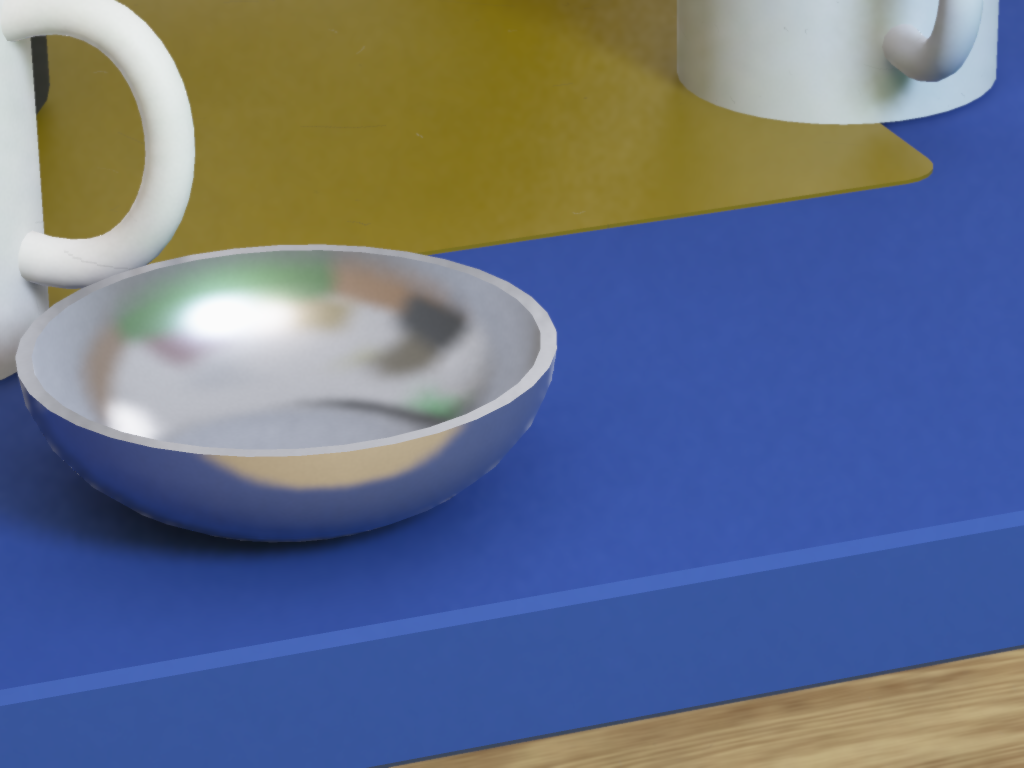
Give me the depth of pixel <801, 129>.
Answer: approximately 0.893 meters
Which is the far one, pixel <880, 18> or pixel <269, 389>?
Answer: pixel <880, 18>
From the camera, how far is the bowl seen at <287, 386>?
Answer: approximately 0.745 meters
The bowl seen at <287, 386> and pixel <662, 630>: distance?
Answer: approximately 0.103 meters
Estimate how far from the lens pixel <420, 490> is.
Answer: approximately 0.675 meters
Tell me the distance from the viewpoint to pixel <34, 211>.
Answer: approximately 0.767 meters
